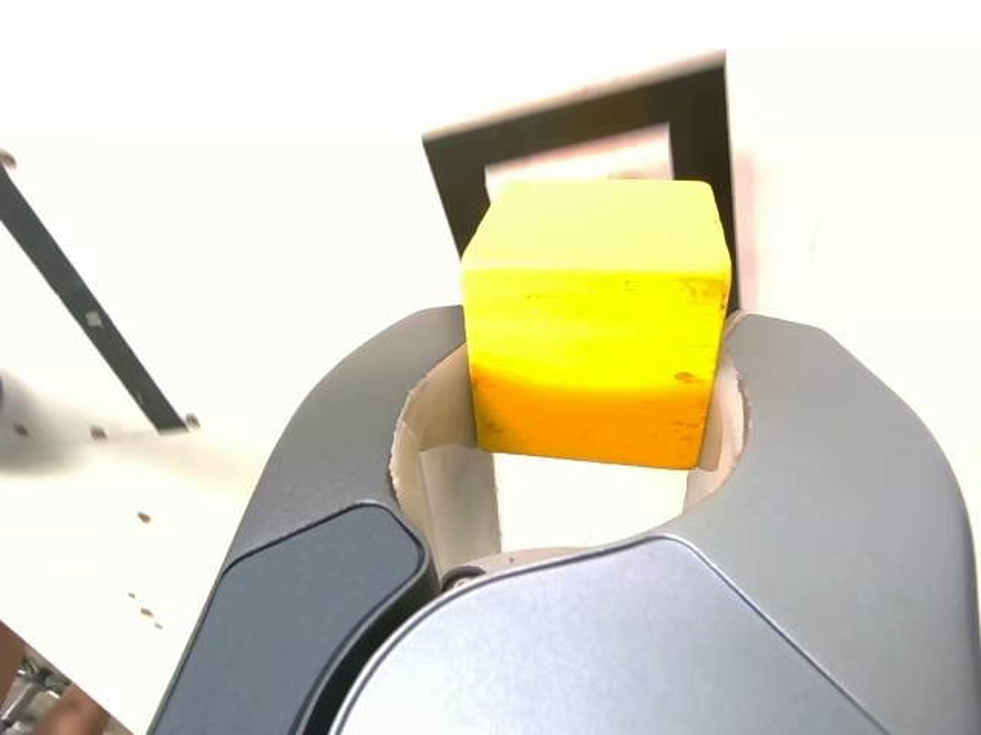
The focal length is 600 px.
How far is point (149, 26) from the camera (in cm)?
19.8
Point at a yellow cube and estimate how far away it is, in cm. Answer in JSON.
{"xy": [598, 279], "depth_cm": 8.8}
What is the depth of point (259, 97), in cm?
20.4
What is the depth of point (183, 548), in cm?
37.4
